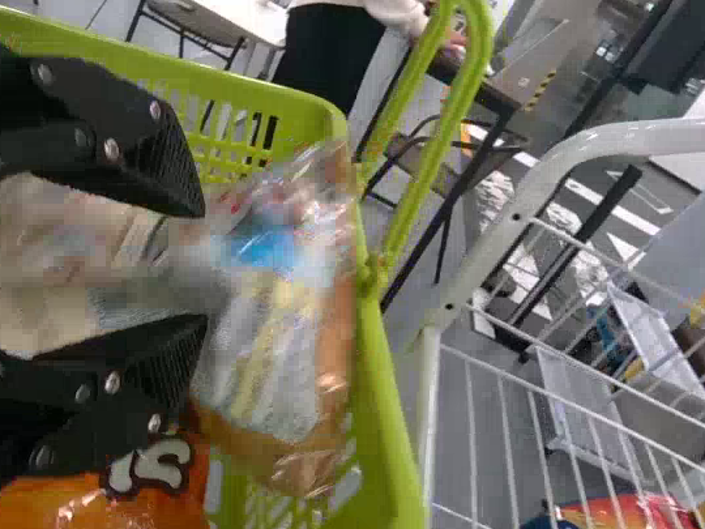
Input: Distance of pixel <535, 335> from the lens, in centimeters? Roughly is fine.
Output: 240 cm, roughly.
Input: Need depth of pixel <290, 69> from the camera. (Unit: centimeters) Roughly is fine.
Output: Close to 157 cm.
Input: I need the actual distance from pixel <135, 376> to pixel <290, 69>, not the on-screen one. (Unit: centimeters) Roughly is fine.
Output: Somewhere around 157 cm.
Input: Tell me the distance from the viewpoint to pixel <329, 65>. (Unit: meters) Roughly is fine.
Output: I'd say 1.53 m.
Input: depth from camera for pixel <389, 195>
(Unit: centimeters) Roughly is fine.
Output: The camera is 273 cm from pixel <389, 195>.
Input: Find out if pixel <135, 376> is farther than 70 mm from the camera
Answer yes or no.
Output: Yes
